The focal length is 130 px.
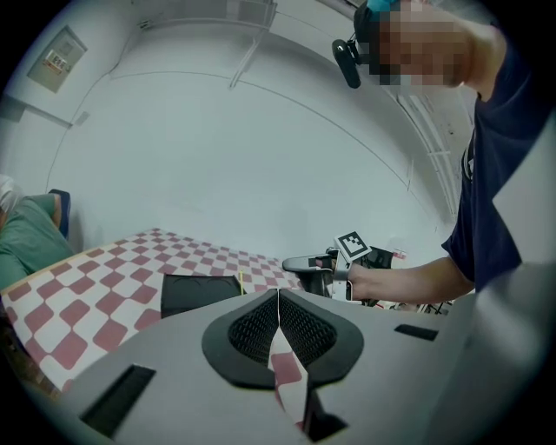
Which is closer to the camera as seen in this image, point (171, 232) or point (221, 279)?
point (221, 279)

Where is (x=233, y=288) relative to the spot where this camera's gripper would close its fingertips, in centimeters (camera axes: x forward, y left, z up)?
(29.7, 16.1, -17.0)

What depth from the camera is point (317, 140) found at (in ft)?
3.349

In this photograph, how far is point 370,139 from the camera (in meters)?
1.180

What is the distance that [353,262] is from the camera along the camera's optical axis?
246mm

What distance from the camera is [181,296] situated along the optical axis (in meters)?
0.276

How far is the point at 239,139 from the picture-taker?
0.867 meters

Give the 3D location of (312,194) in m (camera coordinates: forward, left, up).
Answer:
(1.068, -0.288, 0.240)

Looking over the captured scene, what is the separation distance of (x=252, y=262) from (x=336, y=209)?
865mm

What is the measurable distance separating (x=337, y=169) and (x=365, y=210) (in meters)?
0.555

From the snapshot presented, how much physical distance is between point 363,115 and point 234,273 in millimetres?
2037

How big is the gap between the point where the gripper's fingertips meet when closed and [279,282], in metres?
0.629

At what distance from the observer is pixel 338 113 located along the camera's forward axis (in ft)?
3.418

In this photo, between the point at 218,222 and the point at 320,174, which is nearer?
the point at 218,222

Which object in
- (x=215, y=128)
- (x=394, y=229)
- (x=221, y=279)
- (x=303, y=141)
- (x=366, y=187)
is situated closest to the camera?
(x=221, y=279)

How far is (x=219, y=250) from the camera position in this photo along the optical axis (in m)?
0.845

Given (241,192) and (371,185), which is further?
(371,185)

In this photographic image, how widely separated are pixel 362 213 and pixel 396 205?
0.751 metres

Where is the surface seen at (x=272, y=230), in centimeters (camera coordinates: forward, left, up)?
(102.1, 4.5, -6.2)

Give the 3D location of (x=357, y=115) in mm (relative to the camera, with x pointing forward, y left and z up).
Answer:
(1104, -902, 1227)

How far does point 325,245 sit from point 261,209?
2.194ft

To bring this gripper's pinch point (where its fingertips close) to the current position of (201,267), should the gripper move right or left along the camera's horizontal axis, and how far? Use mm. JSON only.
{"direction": "left", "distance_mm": 384}

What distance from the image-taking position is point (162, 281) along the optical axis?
0.363 meters

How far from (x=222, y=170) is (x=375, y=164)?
5.231 feet

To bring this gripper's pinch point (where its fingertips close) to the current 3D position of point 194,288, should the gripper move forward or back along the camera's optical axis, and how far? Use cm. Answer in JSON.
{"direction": "forward", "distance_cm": 21.8}

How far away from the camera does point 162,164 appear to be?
74.2 centimetres

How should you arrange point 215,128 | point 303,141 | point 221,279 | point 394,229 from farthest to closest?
1. point 394,229
2. point 303,141
3. point 215,128
4. point 221,279
